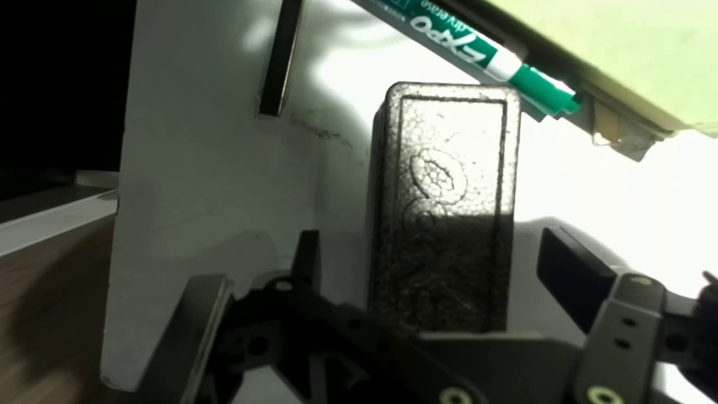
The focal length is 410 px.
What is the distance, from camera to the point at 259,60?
0.602 ft

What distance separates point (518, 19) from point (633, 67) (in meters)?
0.040

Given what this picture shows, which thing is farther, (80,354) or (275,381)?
(80,354)

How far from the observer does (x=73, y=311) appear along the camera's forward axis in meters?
0.539

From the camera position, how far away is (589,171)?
164 mm

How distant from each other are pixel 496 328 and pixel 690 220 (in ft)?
0.303

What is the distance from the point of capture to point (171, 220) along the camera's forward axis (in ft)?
0.641

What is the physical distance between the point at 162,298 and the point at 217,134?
8.2 cm

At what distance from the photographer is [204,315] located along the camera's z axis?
9.9cm

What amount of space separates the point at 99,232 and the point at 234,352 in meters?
0.859

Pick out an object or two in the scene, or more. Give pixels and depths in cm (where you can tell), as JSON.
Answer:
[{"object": "white table", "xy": [190, 168], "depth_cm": 19.3}, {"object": "board eraser", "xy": [449, 168]}]

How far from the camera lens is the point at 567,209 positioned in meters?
0.167

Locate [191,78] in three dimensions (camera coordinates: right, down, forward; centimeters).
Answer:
(-7.7, -5.7, 18.9)

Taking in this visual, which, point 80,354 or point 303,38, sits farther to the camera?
point 80,354

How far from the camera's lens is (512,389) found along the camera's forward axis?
8.1 centimetres

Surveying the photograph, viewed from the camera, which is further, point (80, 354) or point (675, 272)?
point (80, 354)

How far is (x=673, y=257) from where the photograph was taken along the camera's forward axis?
0.164 m

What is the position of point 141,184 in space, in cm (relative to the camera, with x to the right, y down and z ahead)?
(-10.5, -0.9, 19.7)
